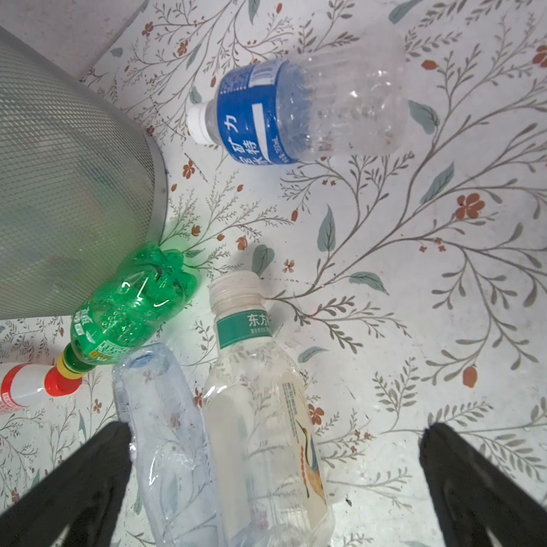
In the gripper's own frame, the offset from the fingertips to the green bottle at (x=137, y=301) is 12 cm to the left, 5 cm down and 15 cm forward.
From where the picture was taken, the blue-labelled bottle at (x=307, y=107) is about 19 cm away.
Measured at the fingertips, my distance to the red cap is 34 cm.
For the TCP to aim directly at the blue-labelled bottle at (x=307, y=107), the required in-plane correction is 2 cm to the right and 9 cm up.
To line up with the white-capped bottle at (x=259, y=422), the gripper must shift left.
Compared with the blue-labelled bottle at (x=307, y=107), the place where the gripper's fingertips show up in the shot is lower.
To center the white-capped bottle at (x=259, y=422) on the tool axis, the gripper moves 1 cm to the left and 7 cm down.
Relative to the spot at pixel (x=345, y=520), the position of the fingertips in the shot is higher.
